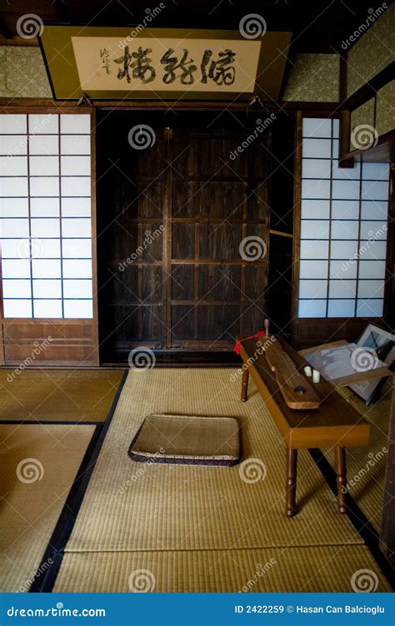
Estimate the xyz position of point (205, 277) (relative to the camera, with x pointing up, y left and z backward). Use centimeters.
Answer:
(40, -9, -534)

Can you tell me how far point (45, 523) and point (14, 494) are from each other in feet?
1.06

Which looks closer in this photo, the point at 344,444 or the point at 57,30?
the point at 344,444

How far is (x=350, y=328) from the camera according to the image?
4.91 m

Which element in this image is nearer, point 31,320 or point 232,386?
point 232,386

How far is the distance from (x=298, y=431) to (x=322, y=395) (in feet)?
1.42

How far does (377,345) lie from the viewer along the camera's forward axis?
3.92 m

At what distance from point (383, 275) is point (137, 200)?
277cm

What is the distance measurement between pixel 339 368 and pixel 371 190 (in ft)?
6.82

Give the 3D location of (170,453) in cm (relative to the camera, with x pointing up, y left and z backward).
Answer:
(-80, 15, -267)

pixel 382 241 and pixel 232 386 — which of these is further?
pixel 382 241

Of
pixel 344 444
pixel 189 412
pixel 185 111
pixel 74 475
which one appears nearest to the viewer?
pixel 344 444

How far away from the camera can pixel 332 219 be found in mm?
4809

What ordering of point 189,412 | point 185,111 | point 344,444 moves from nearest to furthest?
point 344,444
point 189,412
point 185,111

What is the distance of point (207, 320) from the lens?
5.43m

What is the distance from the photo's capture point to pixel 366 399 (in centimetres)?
351

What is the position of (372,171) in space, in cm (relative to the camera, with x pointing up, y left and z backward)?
(145, -178, -479)

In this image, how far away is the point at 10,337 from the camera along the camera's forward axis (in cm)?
472

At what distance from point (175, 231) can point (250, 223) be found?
2.78 ft

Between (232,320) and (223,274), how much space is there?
54 centimetres

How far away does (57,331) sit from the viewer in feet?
15.5

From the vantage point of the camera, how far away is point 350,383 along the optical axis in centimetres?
344

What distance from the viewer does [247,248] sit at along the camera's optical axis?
5.31m
